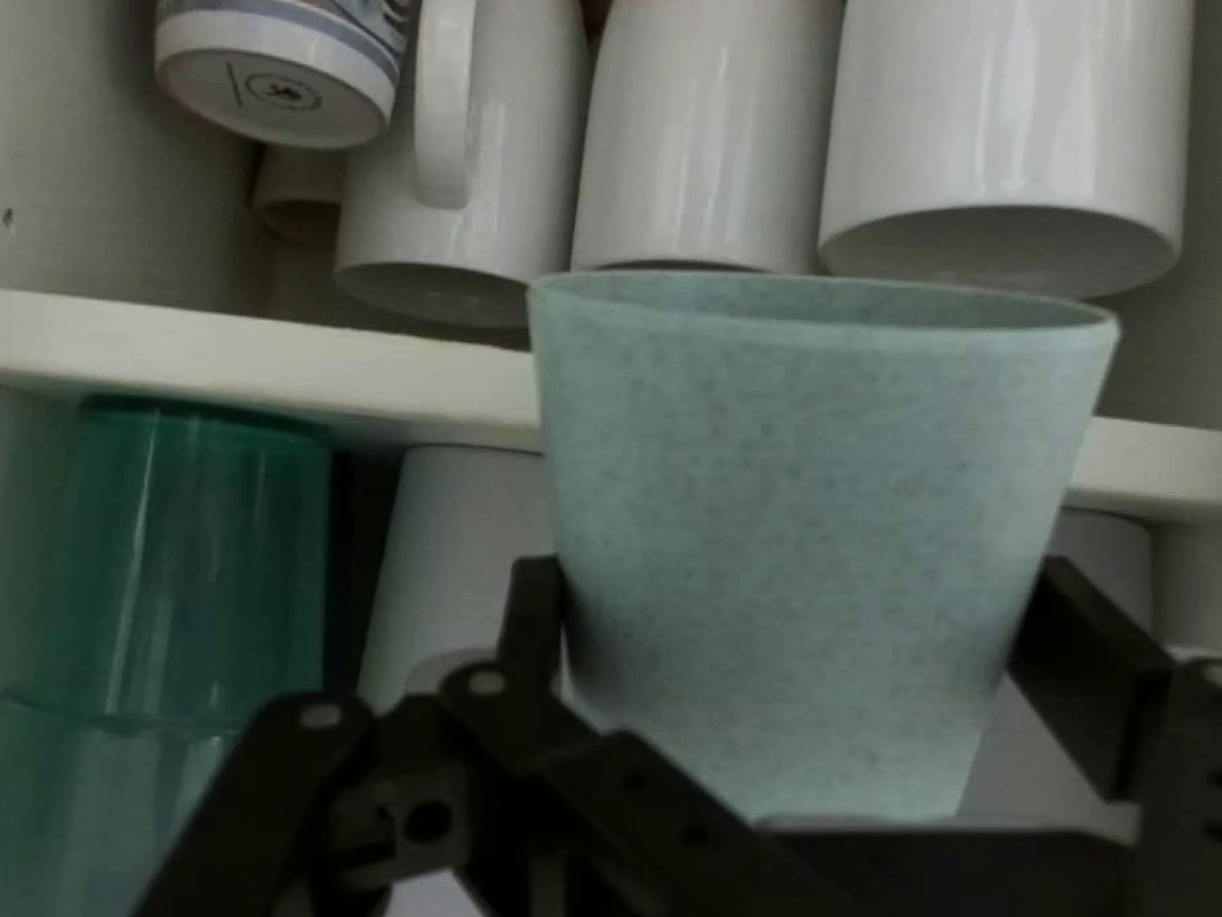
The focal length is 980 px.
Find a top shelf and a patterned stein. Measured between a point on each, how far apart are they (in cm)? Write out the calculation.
Top shelf: at (213, 369), depth ≈ 22.0 cm
Patterned stein: at (280, 78), depth ≈ 28.6 cm
Gap in the image plane ≈ 9.3 cm
Depth gap = 28.6 − 22.0 = 6.6 cm
Total distance = √(gap in the image plane² + depth gap²) = √(9.3² + 6.6²) = 11.4 cm
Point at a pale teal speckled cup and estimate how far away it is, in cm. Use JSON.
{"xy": [817, 449], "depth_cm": 11.9}
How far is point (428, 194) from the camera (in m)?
0.336
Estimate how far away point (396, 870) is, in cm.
11.7
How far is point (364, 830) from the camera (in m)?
0.112
